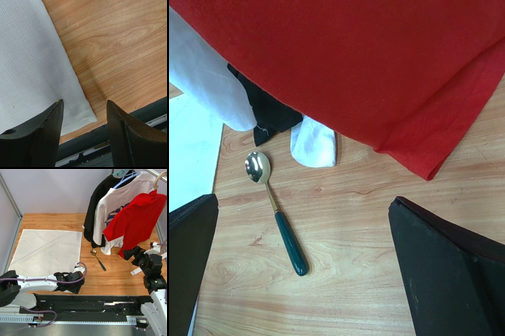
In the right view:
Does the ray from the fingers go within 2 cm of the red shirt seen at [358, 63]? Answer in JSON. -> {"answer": false}
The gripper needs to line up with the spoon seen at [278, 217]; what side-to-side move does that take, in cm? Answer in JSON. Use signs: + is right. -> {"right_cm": -3.0}
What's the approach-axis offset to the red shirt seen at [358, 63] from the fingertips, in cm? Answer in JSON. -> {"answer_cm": 10.3}
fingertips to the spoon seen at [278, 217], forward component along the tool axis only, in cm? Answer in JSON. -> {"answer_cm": 11.1}
